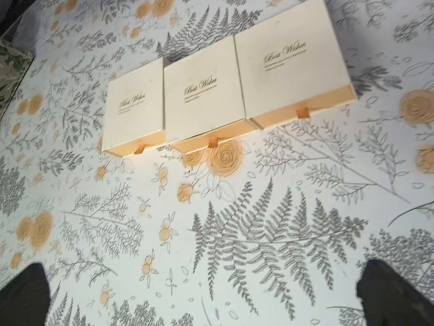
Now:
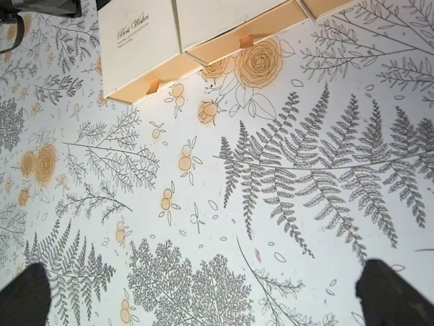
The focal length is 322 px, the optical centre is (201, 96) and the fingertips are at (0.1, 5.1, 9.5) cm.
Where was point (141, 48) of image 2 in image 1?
[136, 119]
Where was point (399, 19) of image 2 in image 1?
[318, 135]
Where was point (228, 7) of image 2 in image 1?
[201, 117]
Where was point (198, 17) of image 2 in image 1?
[179, 120]
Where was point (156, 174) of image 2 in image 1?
[139, 242]
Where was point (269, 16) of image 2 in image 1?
[228, 127]
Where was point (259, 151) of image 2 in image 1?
[222, 227]
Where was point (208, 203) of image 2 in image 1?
[181, 269]
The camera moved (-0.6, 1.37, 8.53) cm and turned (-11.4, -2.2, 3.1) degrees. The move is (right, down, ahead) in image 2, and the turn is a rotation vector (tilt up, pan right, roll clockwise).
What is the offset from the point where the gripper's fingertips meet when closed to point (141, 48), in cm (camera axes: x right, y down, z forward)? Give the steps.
Match in image 1: (136, 119)
Lens distortion: small, but non-square pixels can throw off triangulation
Depth by eye ≈ 27.7 cm
Right of the camera ≈ -5.2 cm
Down from the camera ≈ -3.8 cm
Offset = (right, down, depth) - fingertips = (-5.2, -3.8, 27.7) - (0.1, 5.1, 9.5) = (-5.3, -8.9, 18.2) cm
Between the fingers? no
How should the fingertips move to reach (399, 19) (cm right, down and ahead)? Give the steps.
Match in image 1: (318, 135)
Lens distortion: small
Without the rotation = (318, 135) rotated by (11.4, 2.2, -3.1) degrees = (332, 64)
Parallax in x = 332 - 399 = -67 px
Pixels from centre = 332 - 201 = 131 px
Depth = (focal length * move right - pixels from centre * move ahead) / parallax = (322 * (-0.6) - 131 * 8.53) / (-67) = (-193.2 - 1117.43) / (-67) = -1310.63 / (-67) = 19.6 cm
Right of the camera ≈ 12.0 cm
Down from the camera ≈ -4.3 cm
Offset = (right, down, depth) - fingertips = (12.0, -4.3, 19.6) - (0.1, 5.1, 9.5) = (11.9, -9.4, 10.1) cm
Between the fingers? no
